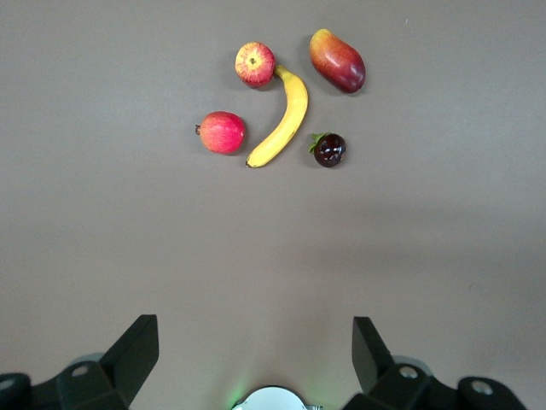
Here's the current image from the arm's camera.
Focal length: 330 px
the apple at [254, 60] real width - 7.1 cm
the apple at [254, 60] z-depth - 55.2 cm
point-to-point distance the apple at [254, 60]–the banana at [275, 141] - 14.0 cm
